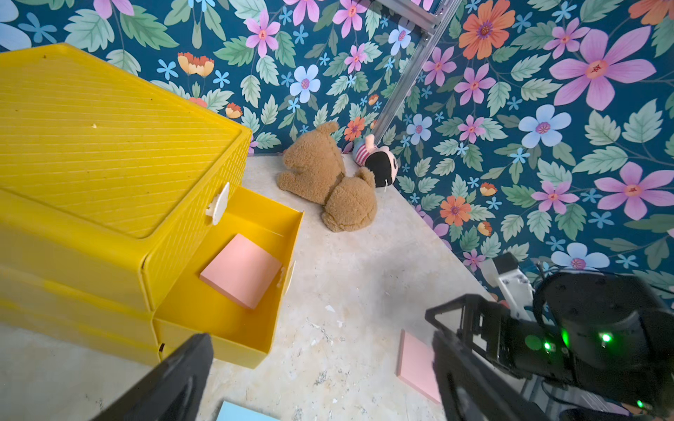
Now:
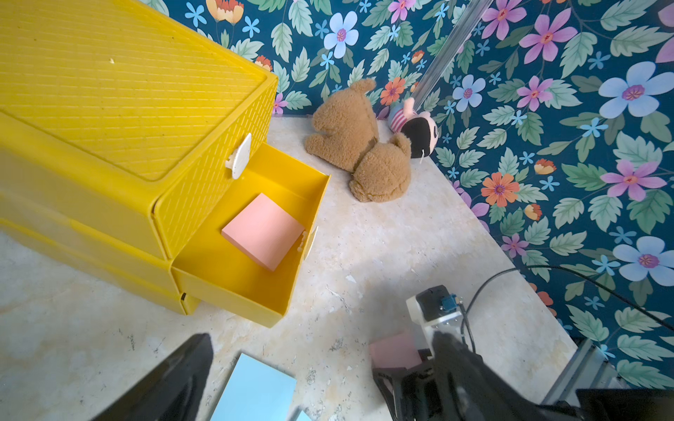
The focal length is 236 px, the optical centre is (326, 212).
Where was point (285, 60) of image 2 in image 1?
[255, 106]
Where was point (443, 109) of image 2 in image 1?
[400, 143]
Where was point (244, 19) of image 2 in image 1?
[215, 72]
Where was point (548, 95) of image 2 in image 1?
[482, 130]
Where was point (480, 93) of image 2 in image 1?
[429, 128]
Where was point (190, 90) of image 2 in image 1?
[171, 148]
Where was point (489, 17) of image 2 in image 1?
[428, 68]
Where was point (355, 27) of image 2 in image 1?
[317, 77]
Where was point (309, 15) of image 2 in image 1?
[275, 68]
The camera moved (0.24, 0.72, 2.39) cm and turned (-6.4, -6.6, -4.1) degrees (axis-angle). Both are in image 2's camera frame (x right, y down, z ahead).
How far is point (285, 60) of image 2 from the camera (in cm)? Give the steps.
In image 1: (255, 106)
Lens distortion: small, but non-square pixels can throw off triangulation
Depth: about 52.6 cm
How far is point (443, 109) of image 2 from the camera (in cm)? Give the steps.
In image 1: (400, 143)
Lens distortion: small
Corrected for the turn = (400, 143) rotated by (6.4, 6.6, 4.1) degrees = (441, 116)
Disparity in y = 116 - 109 = 7 px, too small to triangulate
Depth: about 74.8 cm
